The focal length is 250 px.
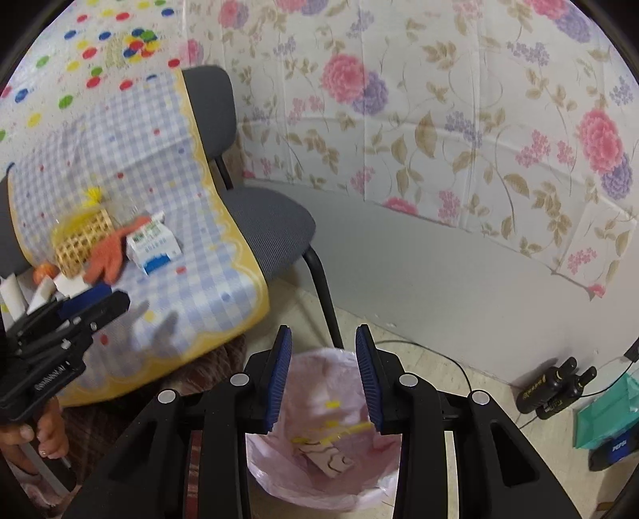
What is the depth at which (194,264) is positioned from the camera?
29.5 centimetres

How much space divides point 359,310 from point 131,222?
2.322ft

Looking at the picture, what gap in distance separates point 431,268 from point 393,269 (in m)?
0.10

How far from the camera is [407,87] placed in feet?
1.07

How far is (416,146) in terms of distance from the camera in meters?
0.39

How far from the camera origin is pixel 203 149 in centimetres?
47.4

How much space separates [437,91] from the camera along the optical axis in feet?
0.98

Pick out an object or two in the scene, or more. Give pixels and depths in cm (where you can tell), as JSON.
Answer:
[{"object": "teal bag", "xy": [603, 415]}, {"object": "pink-bag bin", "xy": [280, 485]}, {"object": "grey chair", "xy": [268, 224], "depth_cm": 35.5}]

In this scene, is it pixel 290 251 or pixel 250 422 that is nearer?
pixel 250 422

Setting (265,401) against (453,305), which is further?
(453,305)

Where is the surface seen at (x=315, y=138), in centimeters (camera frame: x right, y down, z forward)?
(-1.7, -30.8, 50.7)

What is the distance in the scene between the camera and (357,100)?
39.4 centimetres

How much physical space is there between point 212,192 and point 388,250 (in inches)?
17.62

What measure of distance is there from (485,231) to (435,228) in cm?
10.7

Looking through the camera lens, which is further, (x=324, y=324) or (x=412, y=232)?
(x=324, y=324)

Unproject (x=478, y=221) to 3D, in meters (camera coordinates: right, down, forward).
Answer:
(0.296, -0.095, 0.393)

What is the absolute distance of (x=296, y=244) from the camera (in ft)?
1.08

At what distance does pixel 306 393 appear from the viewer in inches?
16.76
